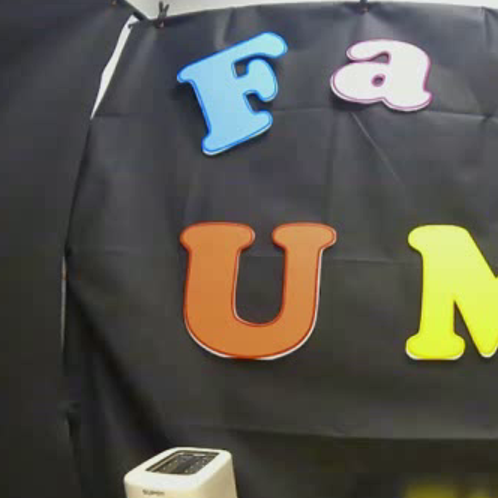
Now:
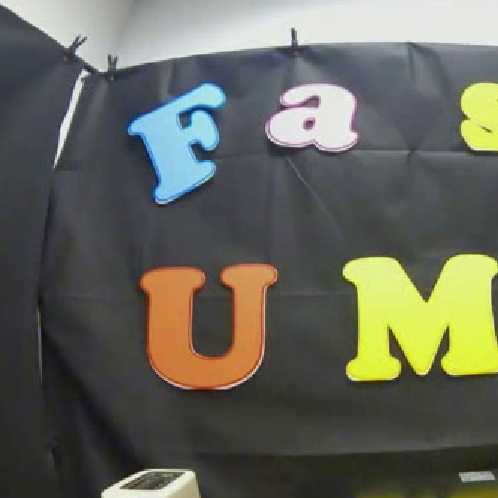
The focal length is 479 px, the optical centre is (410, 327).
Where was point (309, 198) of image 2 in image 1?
[375, 158]
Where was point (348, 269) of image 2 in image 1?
[414, 236]
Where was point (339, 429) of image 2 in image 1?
[391, 411]
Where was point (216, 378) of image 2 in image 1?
[260, 348]
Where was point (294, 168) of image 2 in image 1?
[360, 125]
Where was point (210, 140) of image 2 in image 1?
[268, 90]
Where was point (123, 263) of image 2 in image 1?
[164, 216]
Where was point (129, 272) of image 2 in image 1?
[170, 226]
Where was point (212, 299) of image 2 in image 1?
[261, 259]
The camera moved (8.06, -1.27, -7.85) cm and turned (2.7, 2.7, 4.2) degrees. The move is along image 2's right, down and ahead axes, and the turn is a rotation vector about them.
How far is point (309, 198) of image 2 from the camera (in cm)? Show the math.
Match in image 1: (375, 158)
Lens distortion: too large to triangulate
Depth by eye ≈ 98.8 cm
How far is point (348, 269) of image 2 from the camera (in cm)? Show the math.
Match in image 1: (414, 236)
Lens distortion: too large to triangulate
Depth by eye ≈ 95.4 cm
